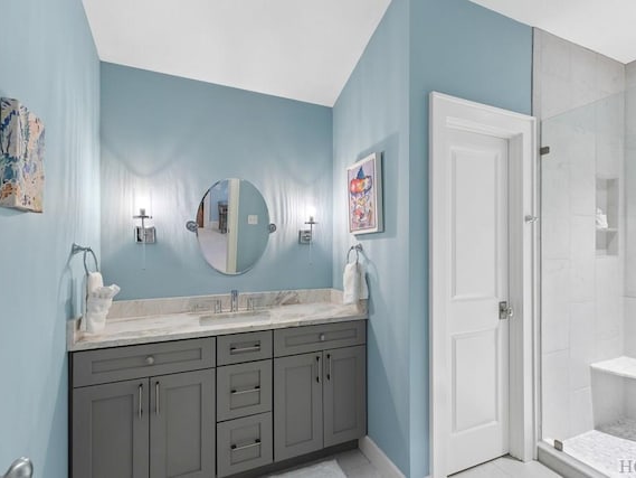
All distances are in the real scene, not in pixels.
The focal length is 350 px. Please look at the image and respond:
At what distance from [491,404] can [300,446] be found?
119 centimetres

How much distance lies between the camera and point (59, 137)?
147cm

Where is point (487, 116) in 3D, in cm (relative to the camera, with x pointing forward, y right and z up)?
(196, 99, 71)

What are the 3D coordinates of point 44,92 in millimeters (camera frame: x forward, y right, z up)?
(1306, -997, 535)

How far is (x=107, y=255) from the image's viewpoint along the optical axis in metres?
2.25

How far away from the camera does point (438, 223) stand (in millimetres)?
1843

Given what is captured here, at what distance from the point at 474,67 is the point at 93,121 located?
2222mm

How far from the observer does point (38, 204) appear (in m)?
1.18

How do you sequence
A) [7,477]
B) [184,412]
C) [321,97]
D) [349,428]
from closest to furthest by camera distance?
[7,477] < [184,412] < [349,428] < [321,97]

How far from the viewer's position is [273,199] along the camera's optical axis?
2651 mm

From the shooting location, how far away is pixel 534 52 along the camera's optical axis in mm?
2129

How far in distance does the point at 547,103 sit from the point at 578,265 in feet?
3.50

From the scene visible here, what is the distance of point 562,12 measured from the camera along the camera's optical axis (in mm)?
1964

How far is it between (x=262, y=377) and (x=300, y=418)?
360 mm

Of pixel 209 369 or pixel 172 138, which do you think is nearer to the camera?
pixel 209 369

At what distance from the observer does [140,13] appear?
1944 mm

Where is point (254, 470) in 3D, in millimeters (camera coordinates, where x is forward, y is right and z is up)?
(2044, -370, -1358)

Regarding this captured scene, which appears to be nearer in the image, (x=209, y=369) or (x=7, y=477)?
(x=7, y=477)

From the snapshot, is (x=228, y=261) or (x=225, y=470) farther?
(x=228, y=261)

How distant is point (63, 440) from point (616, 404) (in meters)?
3.07

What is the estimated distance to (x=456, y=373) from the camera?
6.42 feet

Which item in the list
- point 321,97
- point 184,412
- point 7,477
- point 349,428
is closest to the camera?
point 7,477

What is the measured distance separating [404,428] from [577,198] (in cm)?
178
